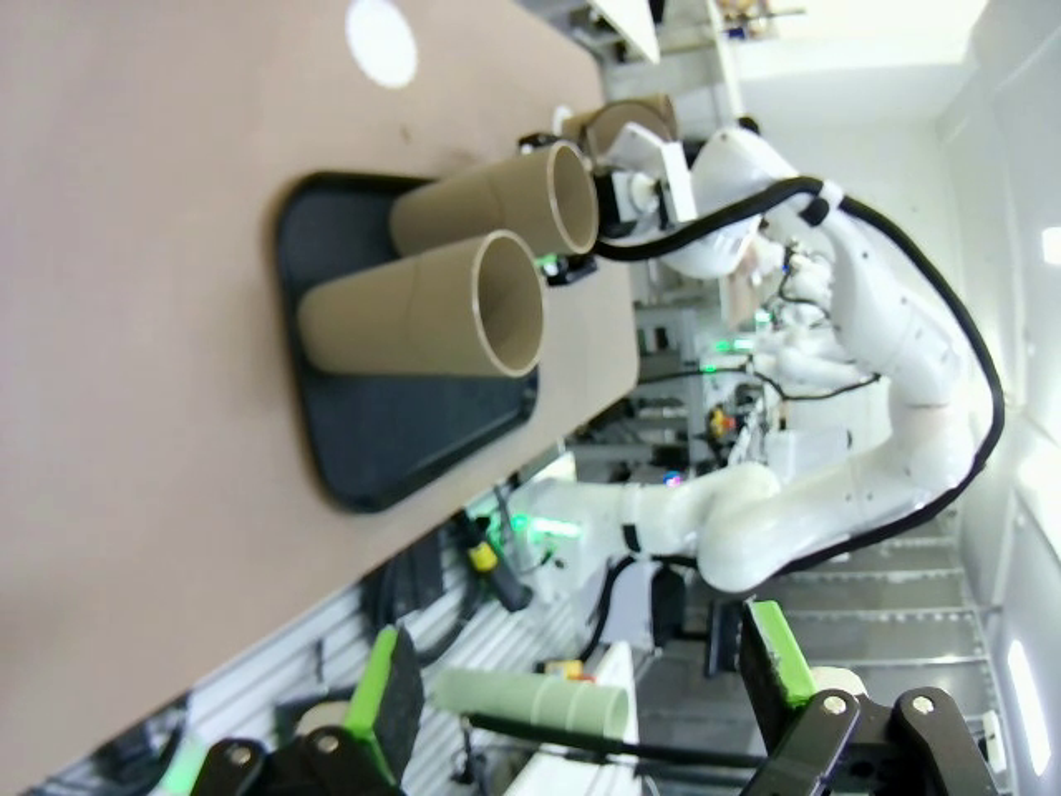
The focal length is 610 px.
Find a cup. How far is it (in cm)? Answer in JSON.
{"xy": [458, 307], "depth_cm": 32.0}
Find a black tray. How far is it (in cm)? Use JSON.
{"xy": [388, 435], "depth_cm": 48.6}
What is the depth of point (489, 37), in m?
0.64
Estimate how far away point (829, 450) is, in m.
2.31
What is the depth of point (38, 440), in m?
0.24
